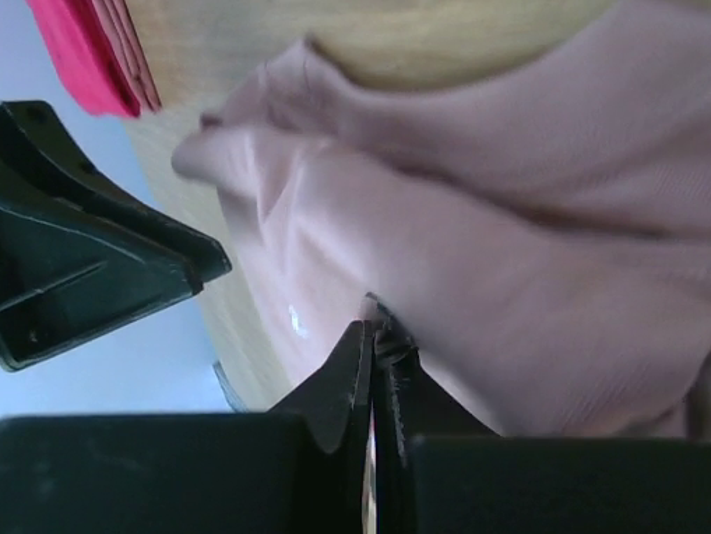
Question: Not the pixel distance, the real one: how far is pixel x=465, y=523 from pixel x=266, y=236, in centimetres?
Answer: Roughly 17.8 centimetres.

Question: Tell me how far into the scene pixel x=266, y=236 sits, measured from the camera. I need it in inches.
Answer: It's about 8.0 inches away.

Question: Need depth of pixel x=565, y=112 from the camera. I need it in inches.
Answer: Roughly 4.4 inches from the viewpoint.

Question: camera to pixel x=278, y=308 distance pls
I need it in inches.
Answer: About 9.1 inches from the camera.

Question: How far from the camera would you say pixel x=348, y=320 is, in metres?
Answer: About 0.170 metres from the camera.

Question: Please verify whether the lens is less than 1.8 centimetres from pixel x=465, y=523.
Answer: No.

